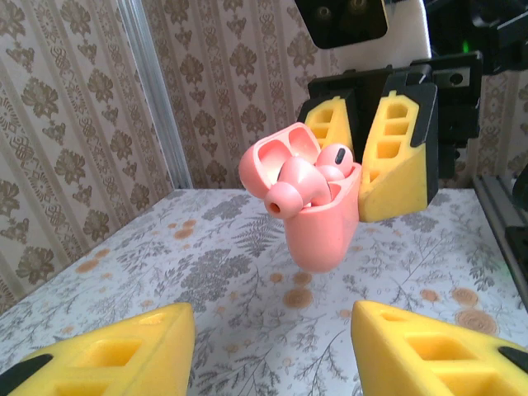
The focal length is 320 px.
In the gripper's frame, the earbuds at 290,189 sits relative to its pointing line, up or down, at 1.2 in up.
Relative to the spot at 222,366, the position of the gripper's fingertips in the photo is higher.
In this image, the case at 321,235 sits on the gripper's right.
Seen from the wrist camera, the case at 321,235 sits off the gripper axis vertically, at 0.5 in up.
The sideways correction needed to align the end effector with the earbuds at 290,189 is 0.2 in right.
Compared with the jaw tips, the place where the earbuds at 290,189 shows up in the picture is higher.
